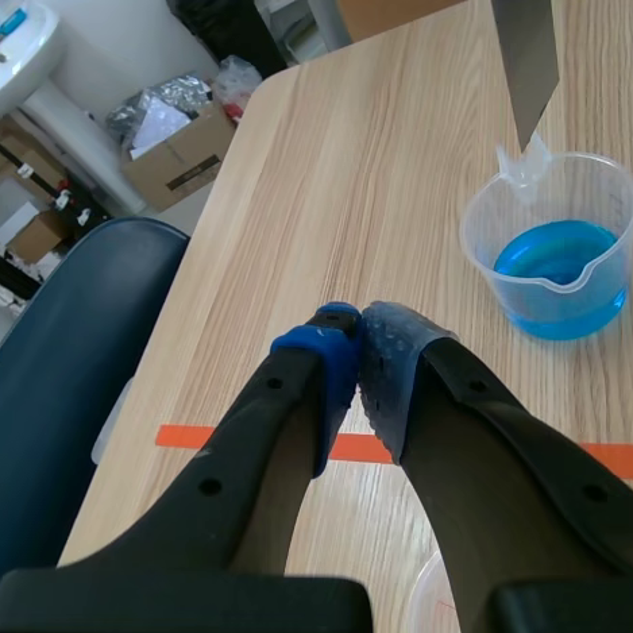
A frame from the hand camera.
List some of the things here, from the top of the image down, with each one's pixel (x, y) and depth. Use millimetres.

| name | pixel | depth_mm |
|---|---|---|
| black trash bin | [226, 27] | 2199 |
| clear plastic bag | [236, 80] | 2161 |
| clear plastic bag | [186, 93] | 2177 |
| cardboard box | [178, 166] | 2189 |
| cardboard box | [45, 231] | 2082 |

